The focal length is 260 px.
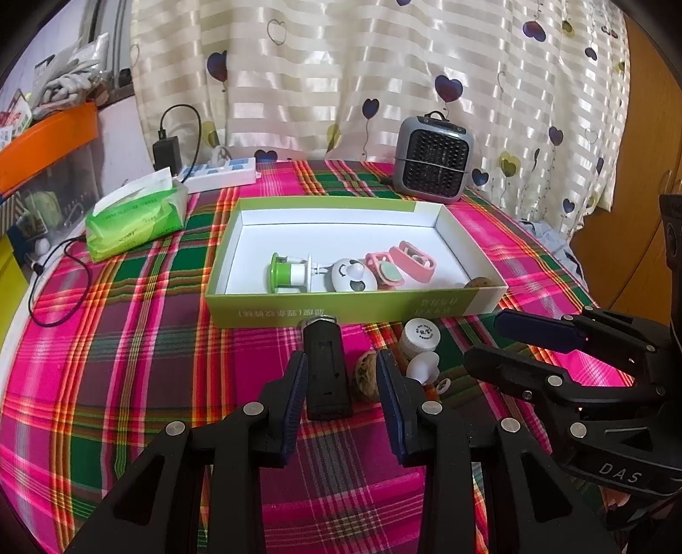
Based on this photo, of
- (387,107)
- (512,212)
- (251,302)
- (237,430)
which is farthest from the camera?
(512,212)

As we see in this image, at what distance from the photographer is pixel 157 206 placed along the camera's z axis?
0.245 metres

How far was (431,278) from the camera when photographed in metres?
0.247

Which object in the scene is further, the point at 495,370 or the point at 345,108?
the point at 345,108

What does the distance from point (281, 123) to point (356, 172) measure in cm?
17.1

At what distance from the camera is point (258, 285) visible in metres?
0.216

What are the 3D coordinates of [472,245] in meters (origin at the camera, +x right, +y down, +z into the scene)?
(0.136, -0.033, 0.249)

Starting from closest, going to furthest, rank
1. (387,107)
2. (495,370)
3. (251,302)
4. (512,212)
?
1. (495,370)
2. (251,302)
3. (387,107)
4. (512,212)

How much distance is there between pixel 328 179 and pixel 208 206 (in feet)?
0.668

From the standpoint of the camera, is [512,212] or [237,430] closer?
[237,430]

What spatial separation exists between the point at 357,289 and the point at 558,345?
14.7 cm

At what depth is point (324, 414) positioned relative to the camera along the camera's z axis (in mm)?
128

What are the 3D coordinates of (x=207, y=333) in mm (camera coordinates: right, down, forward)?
(-99, 41, 175)

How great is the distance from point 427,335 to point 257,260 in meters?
0.164

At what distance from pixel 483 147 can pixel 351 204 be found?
1.473 ft

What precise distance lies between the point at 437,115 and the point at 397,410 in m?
0.465

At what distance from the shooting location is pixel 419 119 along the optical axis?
1.073 ft

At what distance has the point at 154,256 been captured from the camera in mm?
235

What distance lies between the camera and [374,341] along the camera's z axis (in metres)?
0.187

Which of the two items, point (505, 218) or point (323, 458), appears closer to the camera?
point (323, 458)

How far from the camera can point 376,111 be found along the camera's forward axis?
44.1 cm

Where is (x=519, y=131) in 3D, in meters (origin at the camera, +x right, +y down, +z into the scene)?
(0.470, -0.392, 0.501)

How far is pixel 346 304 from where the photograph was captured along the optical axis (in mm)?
179
